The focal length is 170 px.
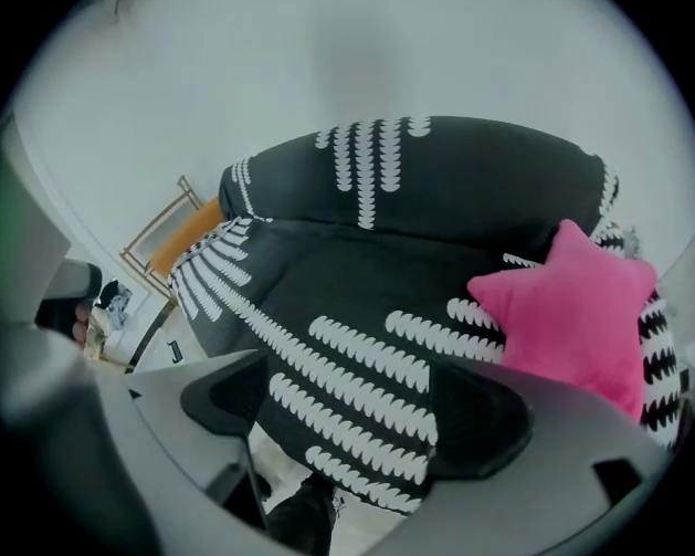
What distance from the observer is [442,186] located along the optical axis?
1.066 feet

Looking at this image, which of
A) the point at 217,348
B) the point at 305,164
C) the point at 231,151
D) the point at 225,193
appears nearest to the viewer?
the point at 217,348

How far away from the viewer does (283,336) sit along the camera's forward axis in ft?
1.088

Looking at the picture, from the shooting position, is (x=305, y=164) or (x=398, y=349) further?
(x=305, y=164)

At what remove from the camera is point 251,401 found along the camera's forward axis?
62mm

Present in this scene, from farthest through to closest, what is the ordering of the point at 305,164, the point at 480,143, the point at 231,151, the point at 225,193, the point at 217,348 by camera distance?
1. the point at 225,193
2. the point at 231,151
3. the point at 305,164
4. the point at 217,348
5. the point at 480,143

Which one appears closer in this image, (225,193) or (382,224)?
(382,224)

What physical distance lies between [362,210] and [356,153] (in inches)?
6.26

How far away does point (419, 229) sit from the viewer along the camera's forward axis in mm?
414

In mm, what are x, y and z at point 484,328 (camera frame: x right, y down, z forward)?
(239, 90, 244)

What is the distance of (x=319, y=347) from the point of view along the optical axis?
0.985ft

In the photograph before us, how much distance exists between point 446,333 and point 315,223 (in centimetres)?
52.7

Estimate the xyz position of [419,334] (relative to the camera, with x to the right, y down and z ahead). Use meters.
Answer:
(0.122, 0.096, 0.270)

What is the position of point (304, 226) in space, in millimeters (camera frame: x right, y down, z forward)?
(-161, -194, 605)

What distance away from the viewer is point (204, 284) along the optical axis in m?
0.523

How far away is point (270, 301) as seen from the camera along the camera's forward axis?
0.406 m

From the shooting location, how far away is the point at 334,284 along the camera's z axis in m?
0.391

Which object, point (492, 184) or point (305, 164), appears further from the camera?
point (305, 164)

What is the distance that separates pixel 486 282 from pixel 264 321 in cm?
46.5

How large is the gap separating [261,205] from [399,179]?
2.103 feet

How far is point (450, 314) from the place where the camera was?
0.277 meters

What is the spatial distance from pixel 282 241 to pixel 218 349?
0.400 metres

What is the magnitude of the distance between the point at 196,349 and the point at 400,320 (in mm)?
713
